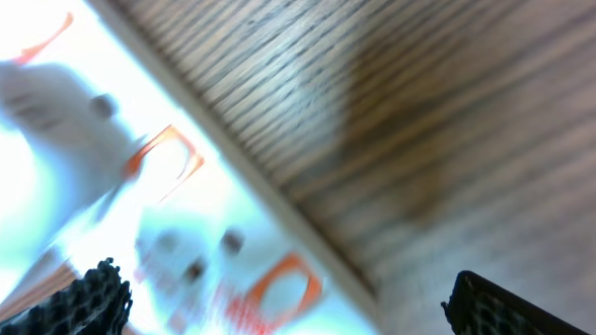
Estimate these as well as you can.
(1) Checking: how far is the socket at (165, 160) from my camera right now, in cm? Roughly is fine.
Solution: 10 cm, roughly.
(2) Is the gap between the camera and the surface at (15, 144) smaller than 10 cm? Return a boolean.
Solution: true
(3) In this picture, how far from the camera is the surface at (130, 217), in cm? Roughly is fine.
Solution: Looks like 10 cm.
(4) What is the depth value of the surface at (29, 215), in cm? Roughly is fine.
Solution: Looks like 7 cm.
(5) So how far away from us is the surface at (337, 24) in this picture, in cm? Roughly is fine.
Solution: I'd say 10 cm.
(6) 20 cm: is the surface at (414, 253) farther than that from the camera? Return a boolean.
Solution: false
